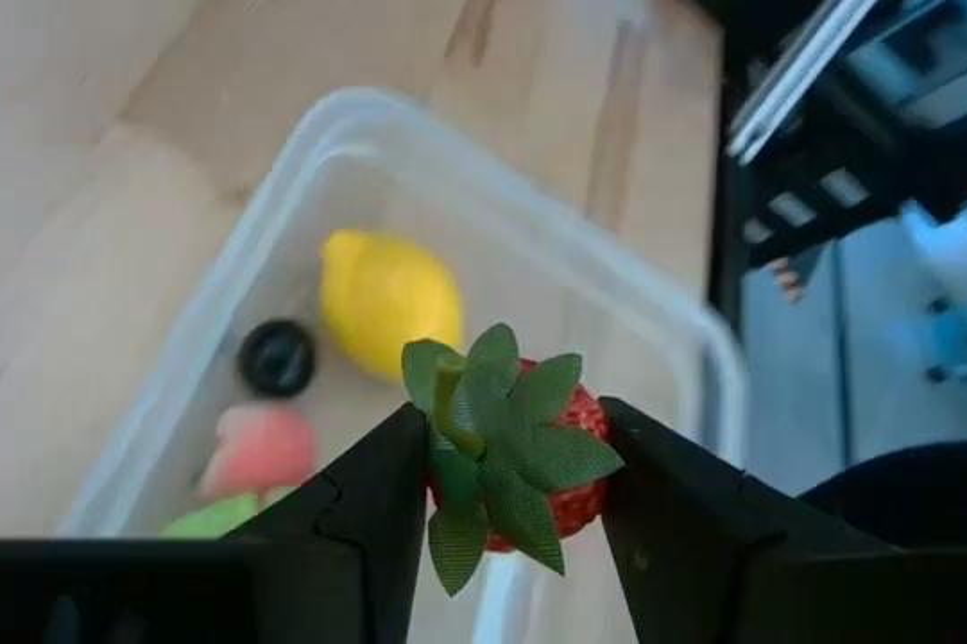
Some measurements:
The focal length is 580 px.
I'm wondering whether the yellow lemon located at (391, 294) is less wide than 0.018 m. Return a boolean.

False

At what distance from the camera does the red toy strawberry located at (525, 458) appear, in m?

Estimated at 0.089 m.

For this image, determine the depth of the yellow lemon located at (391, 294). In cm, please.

The depth is 17.5 cm.

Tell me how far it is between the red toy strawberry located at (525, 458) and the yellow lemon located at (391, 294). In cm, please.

That's roughly 9.5 cm.

